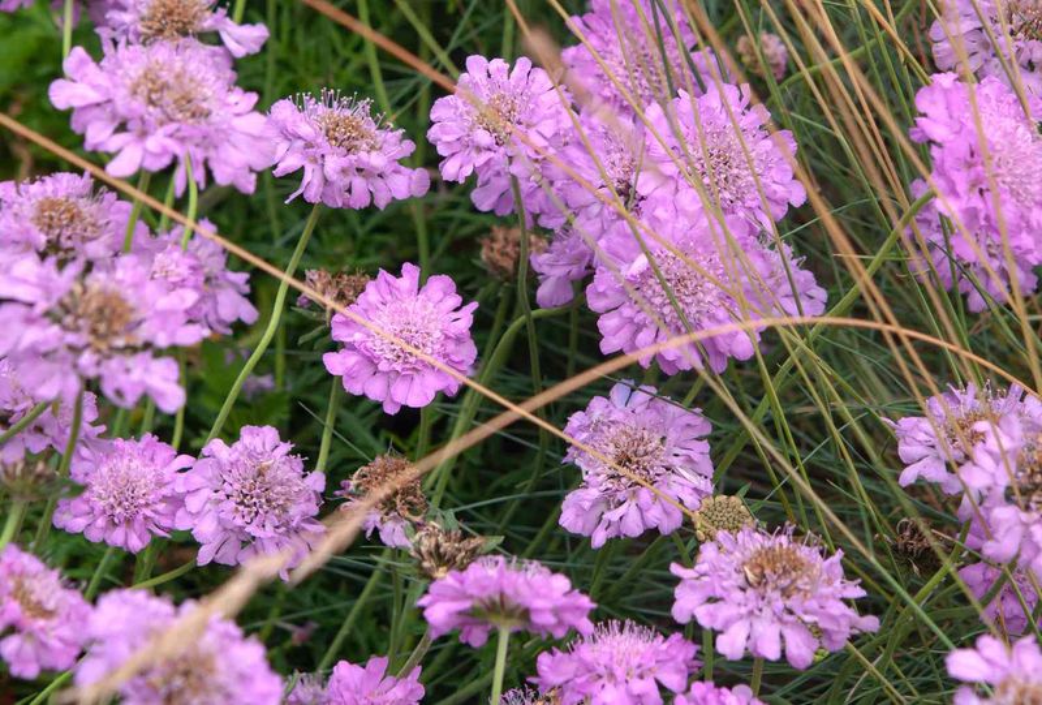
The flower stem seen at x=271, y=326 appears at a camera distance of 0.48 m.
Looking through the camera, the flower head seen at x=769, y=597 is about 0.43 m away.
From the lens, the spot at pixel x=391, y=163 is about 0.51 m away.
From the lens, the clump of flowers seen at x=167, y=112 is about 0.44 m away.
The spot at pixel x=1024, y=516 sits 0.43 m from the camera.
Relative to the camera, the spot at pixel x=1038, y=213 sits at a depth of 0.48 m.
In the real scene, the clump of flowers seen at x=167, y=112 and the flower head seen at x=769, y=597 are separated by 0.17 m, point to point.
